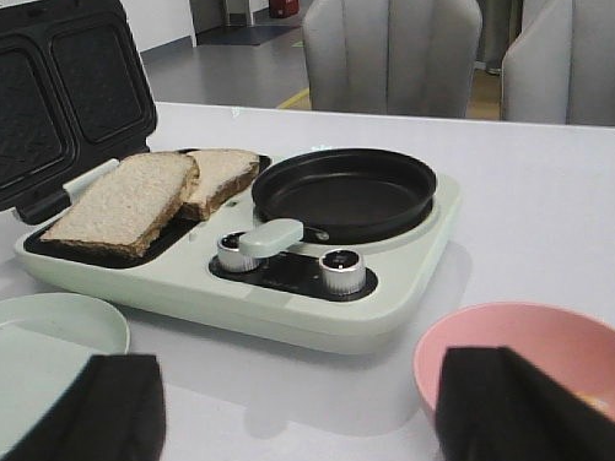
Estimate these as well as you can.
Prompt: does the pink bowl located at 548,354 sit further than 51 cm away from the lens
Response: No

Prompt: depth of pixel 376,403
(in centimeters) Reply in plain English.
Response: The camera sees pixel 376,403 at a depth of 40.8 cm.

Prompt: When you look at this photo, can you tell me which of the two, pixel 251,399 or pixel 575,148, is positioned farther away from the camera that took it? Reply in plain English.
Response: Given pixel 251,399 and pixel 575,148, the farther one from the lens is pixel 575,148.

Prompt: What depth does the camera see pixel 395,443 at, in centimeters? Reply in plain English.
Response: Seen from the camera, pixel 395,443 lies at a depth of 37.9 cm.

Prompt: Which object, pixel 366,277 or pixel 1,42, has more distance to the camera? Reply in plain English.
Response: Of pixel 366,277 and pixel 1,42, the one with the larger depth is pixel 1,42.

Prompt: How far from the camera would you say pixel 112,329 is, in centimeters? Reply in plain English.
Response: Along the camera's viewing axis, pixel 112,329 is 48.1 cm out.

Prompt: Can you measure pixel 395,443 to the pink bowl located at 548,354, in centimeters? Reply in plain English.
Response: Between pixel 395,443 and the pink bowl located at 548,354, the distance is 11.1 cm.

